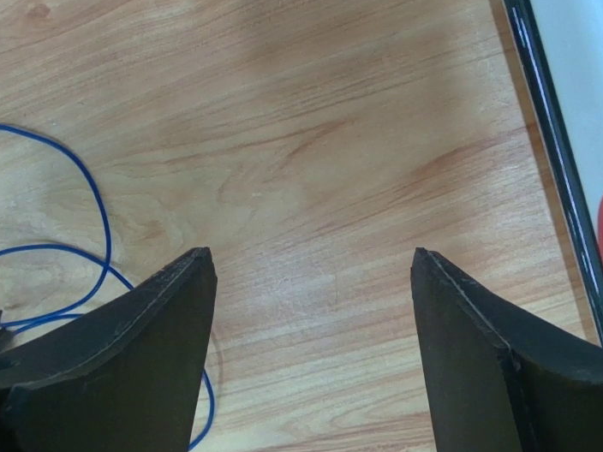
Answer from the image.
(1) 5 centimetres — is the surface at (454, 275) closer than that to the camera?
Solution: No.
